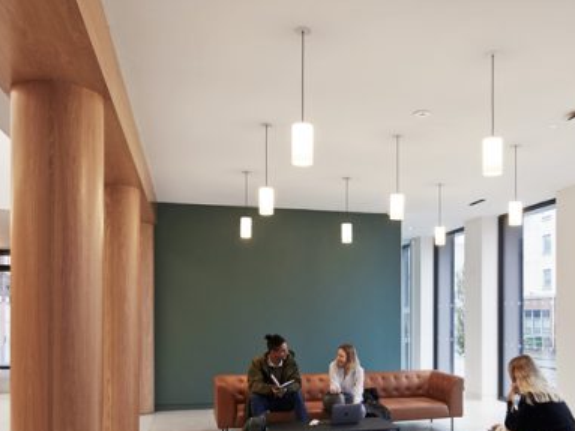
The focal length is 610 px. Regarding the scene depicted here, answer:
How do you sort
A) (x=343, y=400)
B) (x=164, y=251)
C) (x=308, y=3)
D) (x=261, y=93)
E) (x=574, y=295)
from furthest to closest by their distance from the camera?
(x=164, y=251)
(x=574, y=295)
(x=343, y=400)
(x=261, y=93)
(x=308, y=3)

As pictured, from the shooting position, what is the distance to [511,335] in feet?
32.8

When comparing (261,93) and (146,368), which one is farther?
(146,368)

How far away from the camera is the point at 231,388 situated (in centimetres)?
723

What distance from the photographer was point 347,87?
470cm

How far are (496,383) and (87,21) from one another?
30.4 feet

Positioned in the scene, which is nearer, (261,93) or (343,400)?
(261,93)

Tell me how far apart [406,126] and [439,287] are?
8.48 m

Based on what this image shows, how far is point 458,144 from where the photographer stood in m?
6.19

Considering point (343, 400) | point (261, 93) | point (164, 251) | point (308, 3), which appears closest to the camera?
point (308, 3)

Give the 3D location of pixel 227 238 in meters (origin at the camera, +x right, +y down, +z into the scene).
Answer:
(-0.94, 0.38, 9.78)

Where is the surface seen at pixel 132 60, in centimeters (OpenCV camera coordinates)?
(-105, -105, 435)

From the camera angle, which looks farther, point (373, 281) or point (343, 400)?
point (373, 281)

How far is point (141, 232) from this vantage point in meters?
9.06

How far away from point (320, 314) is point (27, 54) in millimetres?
7244

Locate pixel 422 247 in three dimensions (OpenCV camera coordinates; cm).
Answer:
(313, 74, 1380)

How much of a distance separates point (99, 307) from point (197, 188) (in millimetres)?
4976

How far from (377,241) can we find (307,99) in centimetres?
560

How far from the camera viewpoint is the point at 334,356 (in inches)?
383

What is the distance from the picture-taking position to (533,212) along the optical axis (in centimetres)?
958

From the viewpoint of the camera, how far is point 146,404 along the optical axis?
8.99 metres

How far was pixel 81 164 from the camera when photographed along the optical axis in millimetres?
3759

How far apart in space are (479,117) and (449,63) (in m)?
1.27
